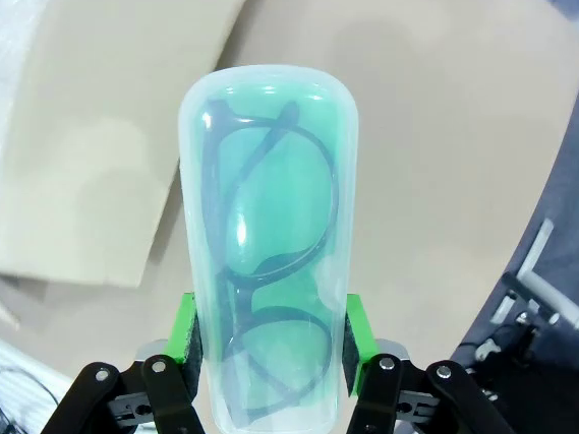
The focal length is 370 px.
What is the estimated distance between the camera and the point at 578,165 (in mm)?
1217

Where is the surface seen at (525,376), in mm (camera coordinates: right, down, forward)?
(1029, 699, 1266)

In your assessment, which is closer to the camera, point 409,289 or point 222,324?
point 222,324

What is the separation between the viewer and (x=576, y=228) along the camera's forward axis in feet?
4.239

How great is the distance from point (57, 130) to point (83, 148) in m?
0.023

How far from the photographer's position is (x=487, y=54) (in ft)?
0.909

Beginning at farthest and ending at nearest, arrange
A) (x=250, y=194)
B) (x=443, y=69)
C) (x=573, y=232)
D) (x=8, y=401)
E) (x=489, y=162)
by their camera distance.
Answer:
1. (x=573, y=232)
2. (x=8, y=401)
3. (x=489, y=162)
4. (x=443, y=69)
5. (x=250, y=194)

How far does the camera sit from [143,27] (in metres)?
0.207

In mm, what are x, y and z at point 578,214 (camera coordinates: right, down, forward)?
(1283, -13, 1277)

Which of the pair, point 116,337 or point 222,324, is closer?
point 222,324

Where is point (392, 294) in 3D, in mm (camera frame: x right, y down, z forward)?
(99, 74, 340)

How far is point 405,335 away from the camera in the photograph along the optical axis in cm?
35.5

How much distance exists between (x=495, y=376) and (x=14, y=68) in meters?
1.757

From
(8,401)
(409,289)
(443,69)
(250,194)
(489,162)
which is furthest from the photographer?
(8,401)

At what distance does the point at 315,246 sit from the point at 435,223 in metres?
0.229

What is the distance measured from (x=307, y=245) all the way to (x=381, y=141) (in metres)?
0.198

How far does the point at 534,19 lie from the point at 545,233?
132.0 centimetres

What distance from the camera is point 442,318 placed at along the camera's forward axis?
35.2 centimetres

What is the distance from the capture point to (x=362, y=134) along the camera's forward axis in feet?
0.969

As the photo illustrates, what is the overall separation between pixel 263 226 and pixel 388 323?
10.64 inches

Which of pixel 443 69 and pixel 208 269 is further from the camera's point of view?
pixel 443 69

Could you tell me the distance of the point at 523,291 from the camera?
124.9cm

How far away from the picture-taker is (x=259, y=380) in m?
0.139
